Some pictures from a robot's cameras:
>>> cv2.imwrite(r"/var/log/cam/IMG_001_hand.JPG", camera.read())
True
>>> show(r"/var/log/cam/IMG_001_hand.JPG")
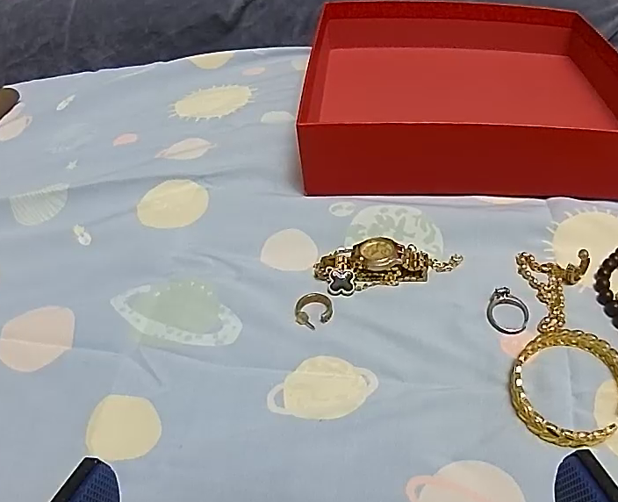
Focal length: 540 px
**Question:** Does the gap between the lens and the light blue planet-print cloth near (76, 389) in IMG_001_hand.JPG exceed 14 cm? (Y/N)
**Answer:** Y

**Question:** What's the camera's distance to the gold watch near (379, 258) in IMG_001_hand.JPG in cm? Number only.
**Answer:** 26.8

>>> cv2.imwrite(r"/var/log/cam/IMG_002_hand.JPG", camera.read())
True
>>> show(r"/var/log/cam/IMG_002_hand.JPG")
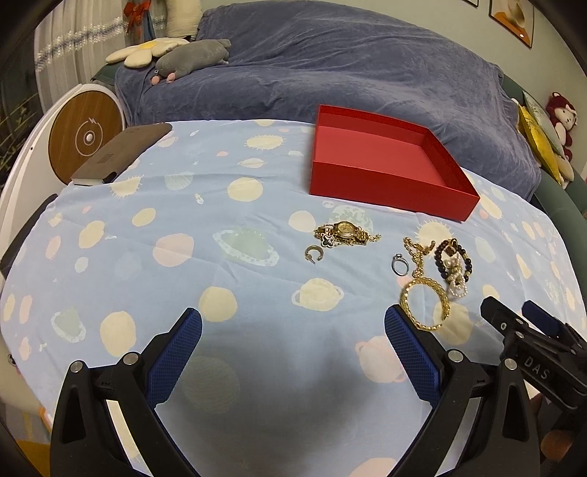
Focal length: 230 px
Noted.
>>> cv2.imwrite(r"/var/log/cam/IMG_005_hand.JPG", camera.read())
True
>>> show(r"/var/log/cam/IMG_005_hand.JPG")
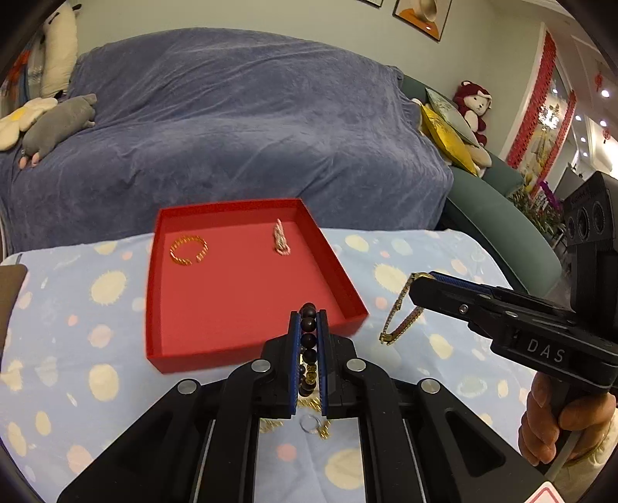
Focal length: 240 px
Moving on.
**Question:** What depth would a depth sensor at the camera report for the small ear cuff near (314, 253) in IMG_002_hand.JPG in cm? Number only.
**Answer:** 22.5

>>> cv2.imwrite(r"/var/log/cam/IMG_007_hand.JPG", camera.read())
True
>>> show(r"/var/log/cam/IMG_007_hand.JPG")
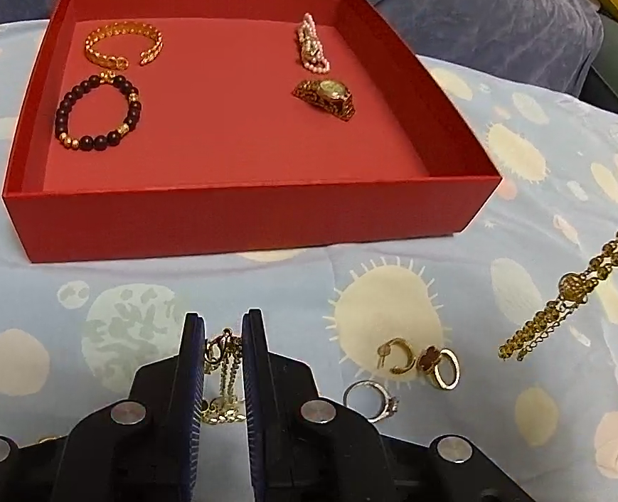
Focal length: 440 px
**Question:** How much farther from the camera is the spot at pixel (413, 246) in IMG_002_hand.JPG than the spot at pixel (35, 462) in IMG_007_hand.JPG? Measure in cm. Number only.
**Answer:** 17.7

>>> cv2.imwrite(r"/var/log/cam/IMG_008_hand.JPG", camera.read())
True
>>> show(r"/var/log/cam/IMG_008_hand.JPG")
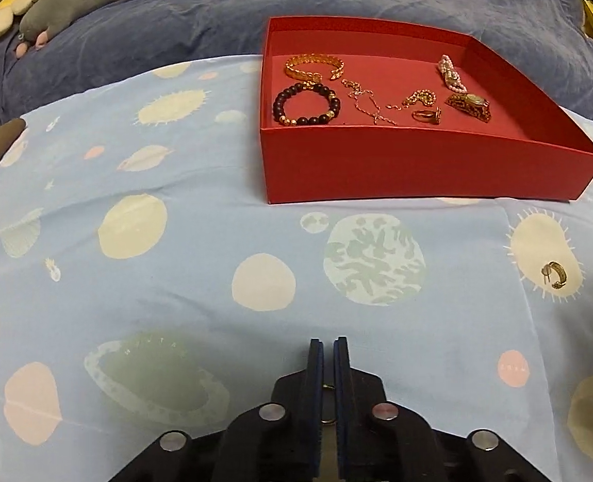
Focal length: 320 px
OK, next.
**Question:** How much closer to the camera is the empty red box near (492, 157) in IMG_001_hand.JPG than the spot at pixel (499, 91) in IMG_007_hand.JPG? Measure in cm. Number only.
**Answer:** 11.5

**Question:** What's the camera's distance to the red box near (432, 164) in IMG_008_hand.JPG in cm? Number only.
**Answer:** 15.8

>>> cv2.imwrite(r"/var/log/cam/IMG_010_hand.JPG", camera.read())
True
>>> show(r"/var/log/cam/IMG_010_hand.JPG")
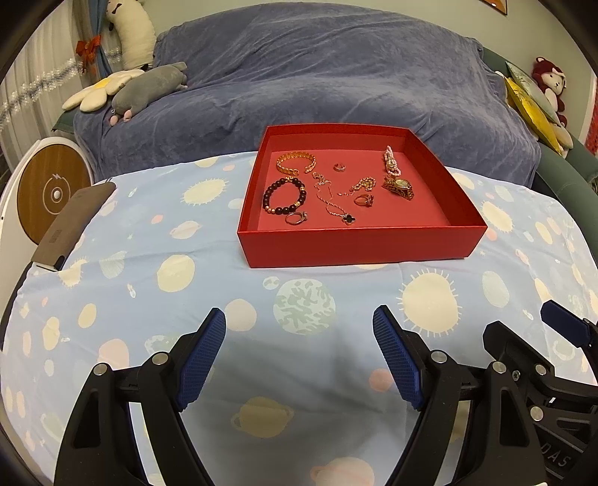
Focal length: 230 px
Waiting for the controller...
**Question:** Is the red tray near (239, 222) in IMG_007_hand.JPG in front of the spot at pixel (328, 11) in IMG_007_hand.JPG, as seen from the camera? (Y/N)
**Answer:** Y

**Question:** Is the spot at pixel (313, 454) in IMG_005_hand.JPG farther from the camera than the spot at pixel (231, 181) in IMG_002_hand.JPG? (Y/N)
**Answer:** N

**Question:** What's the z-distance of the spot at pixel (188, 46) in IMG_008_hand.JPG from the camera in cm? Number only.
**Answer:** 62.8

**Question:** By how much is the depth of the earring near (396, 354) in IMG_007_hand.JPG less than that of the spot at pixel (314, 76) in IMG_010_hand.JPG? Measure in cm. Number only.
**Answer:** 58.0

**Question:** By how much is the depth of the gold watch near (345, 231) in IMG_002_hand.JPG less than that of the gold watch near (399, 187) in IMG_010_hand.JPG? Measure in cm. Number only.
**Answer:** 3.9

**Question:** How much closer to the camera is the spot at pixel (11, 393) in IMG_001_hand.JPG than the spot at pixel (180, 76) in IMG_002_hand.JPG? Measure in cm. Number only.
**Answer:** 51.5

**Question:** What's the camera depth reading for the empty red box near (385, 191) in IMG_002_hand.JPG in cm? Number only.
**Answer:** 25.8

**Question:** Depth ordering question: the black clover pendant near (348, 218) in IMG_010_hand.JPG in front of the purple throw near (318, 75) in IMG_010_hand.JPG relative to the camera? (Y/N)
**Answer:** Y

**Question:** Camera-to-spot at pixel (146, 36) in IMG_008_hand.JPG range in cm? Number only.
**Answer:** 59.7

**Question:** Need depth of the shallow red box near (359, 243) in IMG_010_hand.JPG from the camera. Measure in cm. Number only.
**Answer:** 19.2

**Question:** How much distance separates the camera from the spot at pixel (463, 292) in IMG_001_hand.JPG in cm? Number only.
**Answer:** 26.1

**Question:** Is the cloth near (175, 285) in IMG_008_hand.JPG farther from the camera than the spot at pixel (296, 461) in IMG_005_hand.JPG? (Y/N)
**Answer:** N

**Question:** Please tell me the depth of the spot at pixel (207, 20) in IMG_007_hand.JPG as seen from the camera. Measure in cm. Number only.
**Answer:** 32.8

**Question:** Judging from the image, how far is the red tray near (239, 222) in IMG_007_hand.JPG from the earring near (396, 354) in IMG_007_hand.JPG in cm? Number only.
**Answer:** 9.8

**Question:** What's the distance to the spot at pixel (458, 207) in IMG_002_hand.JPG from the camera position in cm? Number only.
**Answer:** 25.2

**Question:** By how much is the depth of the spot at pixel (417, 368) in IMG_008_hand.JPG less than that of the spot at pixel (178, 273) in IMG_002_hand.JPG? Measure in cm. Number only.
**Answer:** 7.7

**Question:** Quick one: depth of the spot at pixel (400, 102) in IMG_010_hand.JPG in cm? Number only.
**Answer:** 63.3

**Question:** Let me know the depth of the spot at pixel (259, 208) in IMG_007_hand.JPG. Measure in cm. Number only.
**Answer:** 18.6

